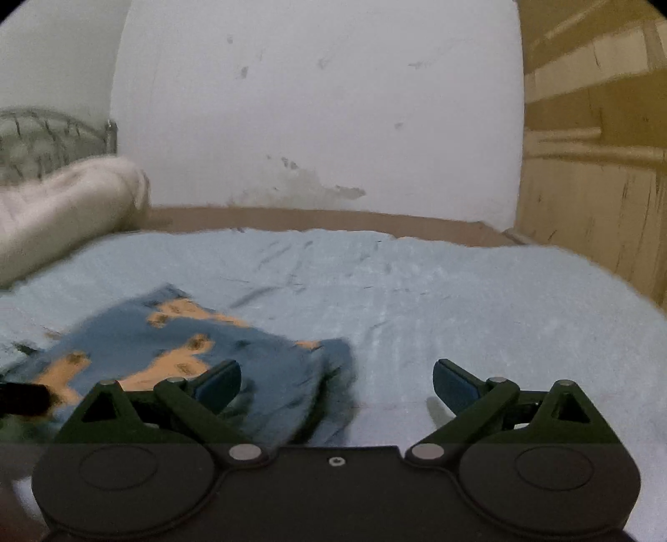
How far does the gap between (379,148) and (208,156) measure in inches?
33.59

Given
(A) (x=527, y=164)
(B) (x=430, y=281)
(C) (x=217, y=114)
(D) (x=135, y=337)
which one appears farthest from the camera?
(C) (x=217, y=114)

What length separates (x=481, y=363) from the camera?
23.1 cm

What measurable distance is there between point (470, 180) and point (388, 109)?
492mm

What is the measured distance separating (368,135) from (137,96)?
1383mm

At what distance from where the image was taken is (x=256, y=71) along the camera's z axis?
1223 millimetres

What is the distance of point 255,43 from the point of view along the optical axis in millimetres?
1163

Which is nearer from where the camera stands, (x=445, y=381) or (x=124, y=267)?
(x=445, y=381)

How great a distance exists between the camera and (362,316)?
1.047 ft

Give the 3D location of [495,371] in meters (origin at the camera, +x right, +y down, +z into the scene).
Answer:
(0.123, 0.067, 0.216)

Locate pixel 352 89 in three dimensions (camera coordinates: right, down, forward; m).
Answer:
(0.068, -0.883, 1.214)

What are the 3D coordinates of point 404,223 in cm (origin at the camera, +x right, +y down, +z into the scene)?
(25.5, -23.6, 116.6)

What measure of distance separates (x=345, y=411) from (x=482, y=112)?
1462 millimetres

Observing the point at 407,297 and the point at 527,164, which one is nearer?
the point at 407,297

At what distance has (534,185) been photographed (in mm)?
1084

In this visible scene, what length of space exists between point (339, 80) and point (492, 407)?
148.4 cm

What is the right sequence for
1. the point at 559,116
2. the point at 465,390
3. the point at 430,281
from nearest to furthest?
the point at 465,390
the point at 430,281
the point at 559,116

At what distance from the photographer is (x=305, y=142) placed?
52.57 inches

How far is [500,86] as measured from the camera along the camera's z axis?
109.2 cm

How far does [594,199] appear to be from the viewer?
26.46 inches

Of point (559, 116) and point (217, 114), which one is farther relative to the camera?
point (217, 114)

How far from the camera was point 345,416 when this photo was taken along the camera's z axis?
173mm

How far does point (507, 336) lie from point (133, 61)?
2204mm
